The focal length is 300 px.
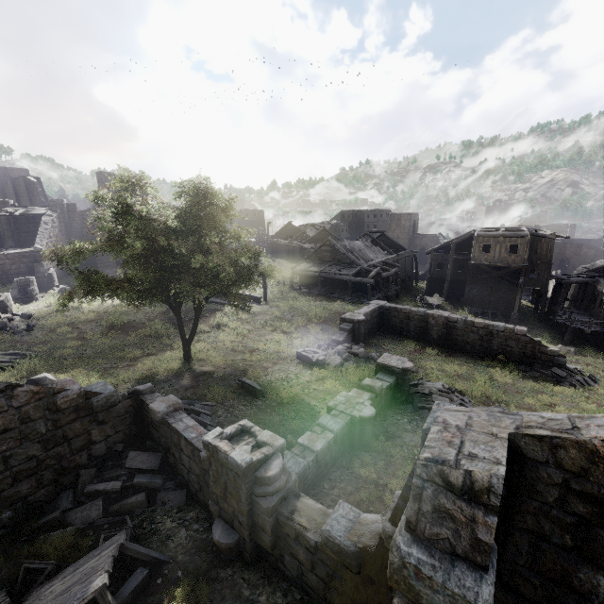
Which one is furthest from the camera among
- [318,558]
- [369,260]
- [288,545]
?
[369,260]

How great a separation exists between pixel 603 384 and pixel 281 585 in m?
21.8

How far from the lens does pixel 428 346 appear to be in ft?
74.4

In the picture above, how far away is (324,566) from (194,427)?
4.69m

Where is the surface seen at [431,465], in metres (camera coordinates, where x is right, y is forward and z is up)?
(1.29, 3.01, -1.63)

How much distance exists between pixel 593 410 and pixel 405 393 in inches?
350

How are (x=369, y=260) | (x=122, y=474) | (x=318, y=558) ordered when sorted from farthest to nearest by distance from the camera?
(x=369, y=260), (x=122, y=474), (x=318, y=558)

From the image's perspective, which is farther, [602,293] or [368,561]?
[602,293]

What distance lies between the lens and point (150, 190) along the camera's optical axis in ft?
43.1

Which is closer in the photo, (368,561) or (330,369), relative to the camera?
(368,561)

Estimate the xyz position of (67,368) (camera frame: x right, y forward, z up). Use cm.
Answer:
(-1164, 1499, -330)

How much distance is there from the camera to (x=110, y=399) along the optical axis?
8.71 meters

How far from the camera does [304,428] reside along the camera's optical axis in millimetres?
12188

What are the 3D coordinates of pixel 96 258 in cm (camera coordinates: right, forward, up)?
(-2328, 3425, 498)

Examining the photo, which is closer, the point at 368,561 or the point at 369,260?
the point at 368,561

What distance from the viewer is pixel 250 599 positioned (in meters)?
6.11

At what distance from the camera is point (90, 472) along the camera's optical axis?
8422mm

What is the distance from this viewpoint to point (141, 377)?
1440cm

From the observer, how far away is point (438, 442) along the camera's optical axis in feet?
10.8

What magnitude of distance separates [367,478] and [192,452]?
5.53 m

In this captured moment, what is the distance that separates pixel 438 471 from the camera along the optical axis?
2977mm

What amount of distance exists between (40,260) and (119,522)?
98.5 feet

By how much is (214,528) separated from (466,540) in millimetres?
6141
